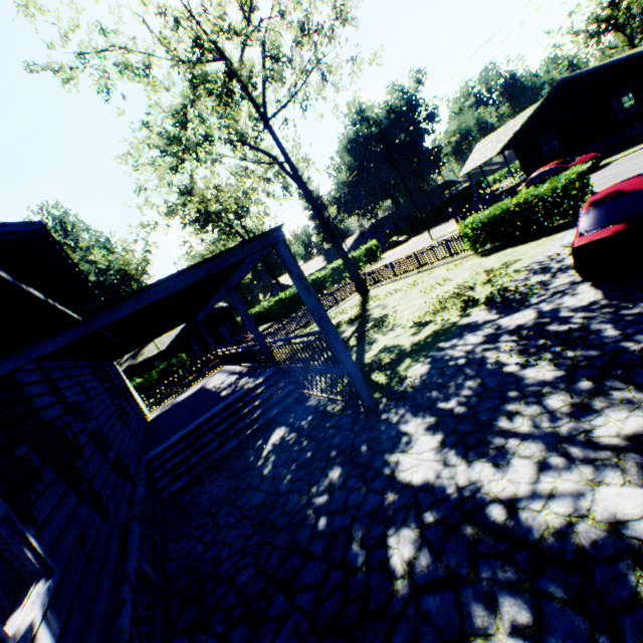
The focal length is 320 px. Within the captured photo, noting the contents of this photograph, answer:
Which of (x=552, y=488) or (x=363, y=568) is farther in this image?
(x=363, y=568)

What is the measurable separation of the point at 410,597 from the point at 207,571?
3.57m

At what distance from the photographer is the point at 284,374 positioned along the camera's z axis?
11430 mm

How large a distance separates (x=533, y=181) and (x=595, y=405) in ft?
83.0

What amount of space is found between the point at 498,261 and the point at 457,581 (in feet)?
41.1

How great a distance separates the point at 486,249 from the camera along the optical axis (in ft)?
53.6

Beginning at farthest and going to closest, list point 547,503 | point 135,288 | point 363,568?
point 135,288 → point 363,568 → point 547,503

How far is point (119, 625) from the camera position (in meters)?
3.42

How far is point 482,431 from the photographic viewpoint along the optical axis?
4.82 metres

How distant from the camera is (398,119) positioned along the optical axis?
73688 mm

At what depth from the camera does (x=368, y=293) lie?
23750mm

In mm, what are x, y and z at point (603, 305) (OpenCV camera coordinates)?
(5434, -300, 6199)

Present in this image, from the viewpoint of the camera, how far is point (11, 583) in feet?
9.87

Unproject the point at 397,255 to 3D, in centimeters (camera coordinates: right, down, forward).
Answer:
(953, -826, 4038)

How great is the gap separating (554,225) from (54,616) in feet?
58.0

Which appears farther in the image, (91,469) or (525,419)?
(91,469)

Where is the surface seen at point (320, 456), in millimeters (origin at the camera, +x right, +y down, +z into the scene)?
(-10, 2753, 6551)

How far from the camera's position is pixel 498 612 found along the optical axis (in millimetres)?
2762

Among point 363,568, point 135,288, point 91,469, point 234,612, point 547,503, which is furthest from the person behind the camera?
point 135,288

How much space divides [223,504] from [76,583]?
12.3ft

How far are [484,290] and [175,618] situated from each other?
36.1 feet

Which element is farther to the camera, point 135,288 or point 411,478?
point 135,288

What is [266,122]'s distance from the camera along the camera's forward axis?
64.6 ft
